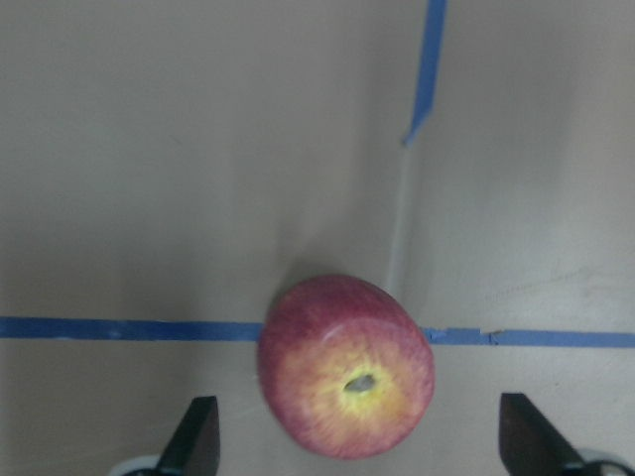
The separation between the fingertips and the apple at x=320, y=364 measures 0.05 m.
